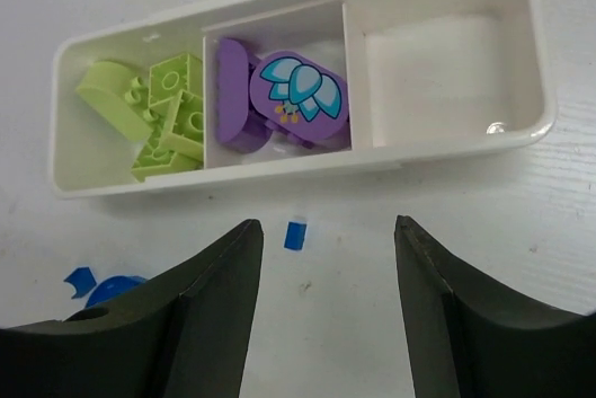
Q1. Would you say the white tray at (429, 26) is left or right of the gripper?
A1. right

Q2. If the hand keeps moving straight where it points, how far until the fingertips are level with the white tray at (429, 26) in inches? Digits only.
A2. 6

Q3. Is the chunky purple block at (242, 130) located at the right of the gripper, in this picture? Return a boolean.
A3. False

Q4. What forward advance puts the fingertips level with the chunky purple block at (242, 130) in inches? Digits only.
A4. 4

